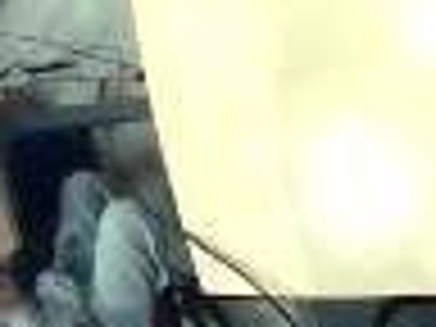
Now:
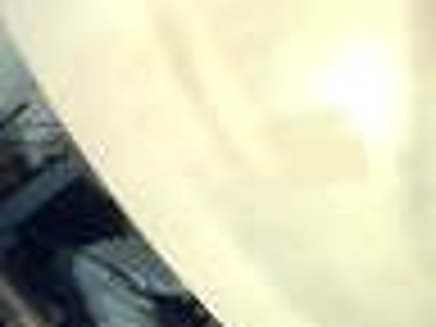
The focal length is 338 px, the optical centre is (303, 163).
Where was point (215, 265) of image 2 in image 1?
[185, 87]
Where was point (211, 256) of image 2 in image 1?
[185, 78]
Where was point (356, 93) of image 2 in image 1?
out of view
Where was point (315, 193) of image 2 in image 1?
[261, 9]
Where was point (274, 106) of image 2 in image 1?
out of view
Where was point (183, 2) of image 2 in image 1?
out of view
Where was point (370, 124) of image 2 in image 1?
out of view
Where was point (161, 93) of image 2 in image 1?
out of view
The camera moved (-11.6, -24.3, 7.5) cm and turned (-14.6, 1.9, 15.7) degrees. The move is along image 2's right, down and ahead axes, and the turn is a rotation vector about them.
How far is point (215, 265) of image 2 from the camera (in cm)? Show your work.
Match in image 1: (185, 87)
Lens distortion: too large to triangulate
Depth by eye ≈ 29.7 cm
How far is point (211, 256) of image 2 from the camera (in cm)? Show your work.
Match in image 1: (185, 78)
Lens distortion: too large to triangulate
Depth by eye ≈ 29.3 cm
